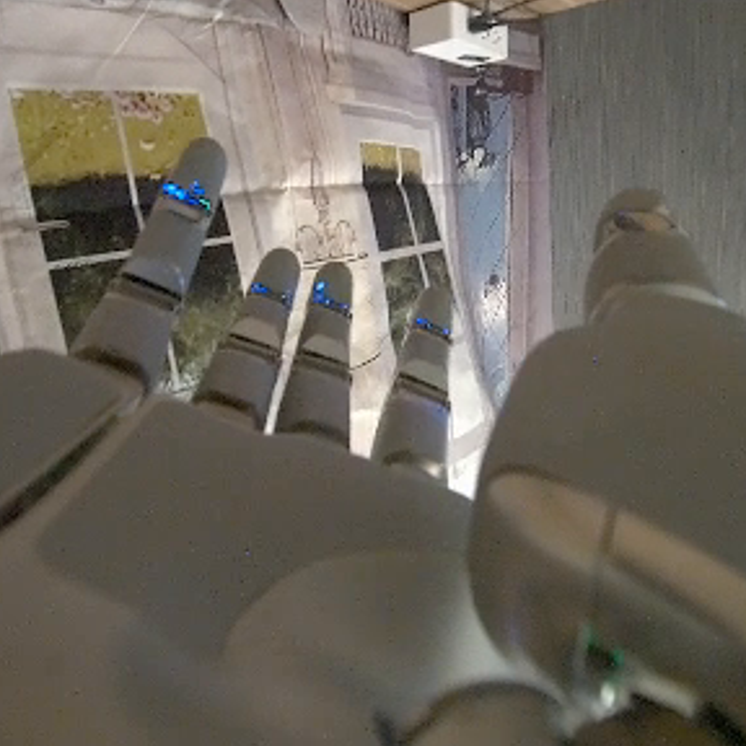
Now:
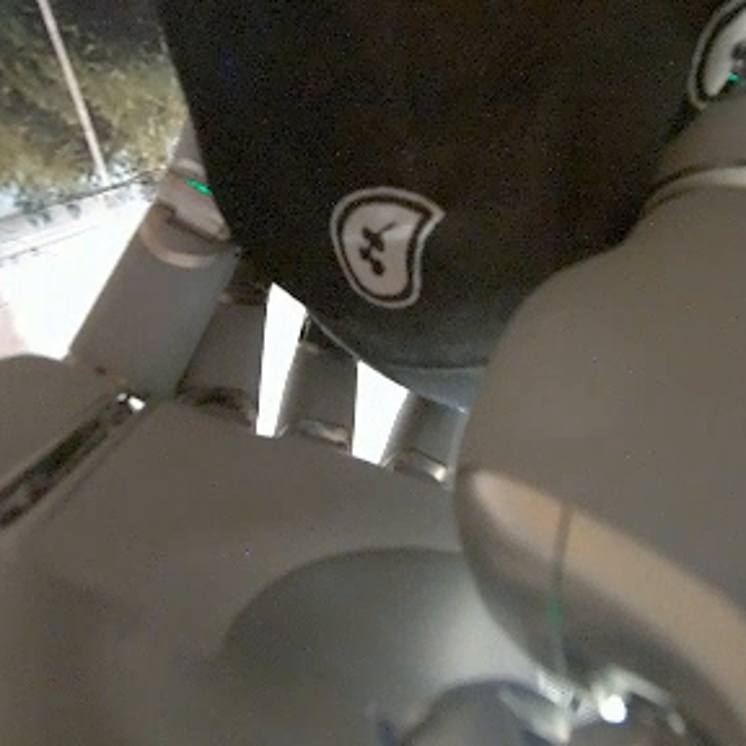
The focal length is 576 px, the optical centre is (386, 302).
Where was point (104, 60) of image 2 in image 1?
[186, 300]
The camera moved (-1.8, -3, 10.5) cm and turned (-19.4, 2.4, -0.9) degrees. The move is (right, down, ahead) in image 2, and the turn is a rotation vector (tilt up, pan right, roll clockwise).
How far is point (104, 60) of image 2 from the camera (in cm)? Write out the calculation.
Match in image 1: (186, 300)
Lens distortion: small, but non-square pixels can throw off triangulation
Depth ≈ 35.2 cm
